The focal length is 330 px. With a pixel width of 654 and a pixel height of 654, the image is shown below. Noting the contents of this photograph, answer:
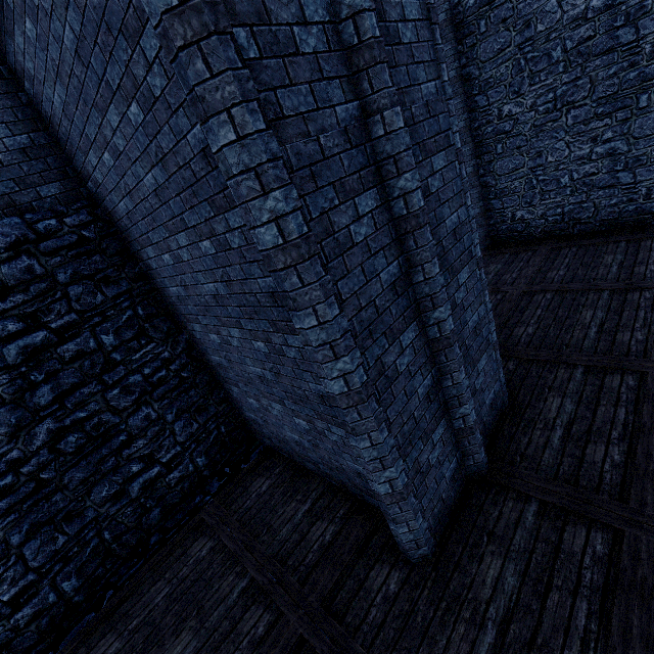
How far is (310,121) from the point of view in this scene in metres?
2.57

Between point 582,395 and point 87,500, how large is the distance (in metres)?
8.58

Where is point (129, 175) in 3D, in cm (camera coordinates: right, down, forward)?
(-265, -204, 439)

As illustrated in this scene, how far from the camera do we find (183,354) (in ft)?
22.2

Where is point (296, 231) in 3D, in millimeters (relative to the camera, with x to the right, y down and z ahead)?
(-232, -734, 2512)

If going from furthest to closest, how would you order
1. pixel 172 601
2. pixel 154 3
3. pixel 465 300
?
pixel 172 601, pixel 465 300, pixel 154 3

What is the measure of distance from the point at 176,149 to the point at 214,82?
1490 mm

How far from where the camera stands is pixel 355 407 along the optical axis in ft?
10.5

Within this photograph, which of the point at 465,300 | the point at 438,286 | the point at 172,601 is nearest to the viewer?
the point at 438,286

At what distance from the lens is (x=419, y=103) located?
3559 mm

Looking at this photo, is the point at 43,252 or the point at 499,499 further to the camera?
the point at 43,252

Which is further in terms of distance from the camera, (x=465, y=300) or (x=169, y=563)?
(x=169, y=563)

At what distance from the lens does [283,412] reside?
5.53 m

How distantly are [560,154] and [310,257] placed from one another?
11595 mm

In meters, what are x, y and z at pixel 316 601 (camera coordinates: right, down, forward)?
(-0.14, 3.61, 4.30)

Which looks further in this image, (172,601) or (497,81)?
(497,81)

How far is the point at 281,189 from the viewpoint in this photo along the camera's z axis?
2.40 metres

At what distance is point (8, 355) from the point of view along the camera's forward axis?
16.3 ft

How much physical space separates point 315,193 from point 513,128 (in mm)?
11355

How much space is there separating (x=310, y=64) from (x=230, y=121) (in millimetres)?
903

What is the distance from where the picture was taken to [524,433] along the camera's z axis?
531cm

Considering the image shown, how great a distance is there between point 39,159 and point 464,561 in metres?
8.74

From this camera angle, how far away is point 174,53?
2.09m
